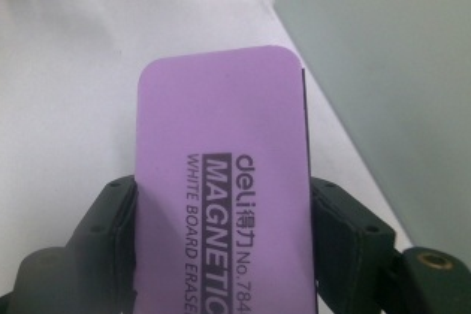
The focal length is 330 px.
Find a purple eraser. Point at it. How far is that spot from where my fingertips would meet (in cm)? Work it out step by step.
Where the fingertips would meet: at (215, 198), depth ~ 11.2 cm
Purple eraser: at (226, 287), depth ~ 7.5 cm
Forward = object depth - fingertip depth = 7.5 - 11.2 = -3.7 cm
Right of the fingertips ~ 0.0 cm
Down from the fingertips ~ 1.9 cm
Straight-line distance = sqrt(forward**2 + right**2 + down**2) = sqrt((-3.7)**2 + 0.0**2 + 1.9**2) = 4.2 cm
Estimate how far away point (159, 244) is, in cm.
8.1
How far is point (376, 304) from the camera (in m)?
0.069
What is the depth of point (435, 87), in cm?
12.3
